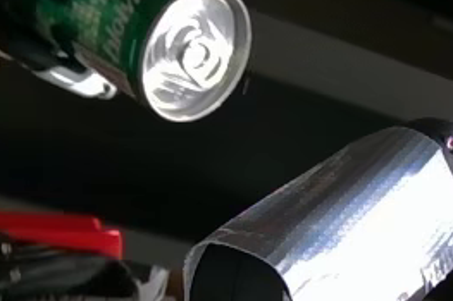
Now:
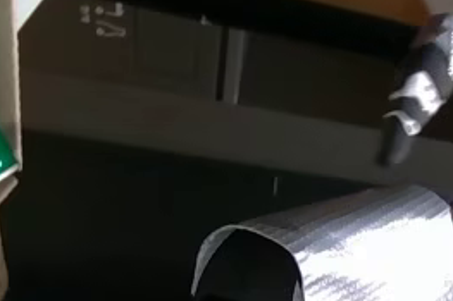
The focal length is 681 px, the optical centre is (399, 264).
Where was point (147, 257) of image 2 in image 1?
[105, 140]
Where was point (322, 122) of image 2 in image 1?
[302, 31]
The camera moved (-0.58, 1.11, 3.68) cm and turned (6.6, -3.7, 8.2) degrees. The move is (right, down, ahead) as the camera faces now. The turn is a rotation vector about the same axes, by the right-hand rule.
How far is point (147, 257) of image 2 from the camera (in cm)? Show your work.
In image 1: (105, 140)
Lens distortion: small
Without the rotation = (105, 140) rotated by (-6.6, 3.7, -8.2) degrees = (150, 260)
Disparity in x = 150 - 147 = 3 px, too small to triangulate
Estimated depth ~ 270.2 cm
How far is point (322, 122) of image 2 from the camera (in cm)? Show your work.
In image 1: (302, 31)
Lens distortion: small
Without the rotation = (302, 31) rotated by (-6.6, 3.7, -8.2) degrees = (323, 129)
Disparity in y = 129 - 122 = 7 px, too small to triangulate
Estimated depth ~ 229.2 cm
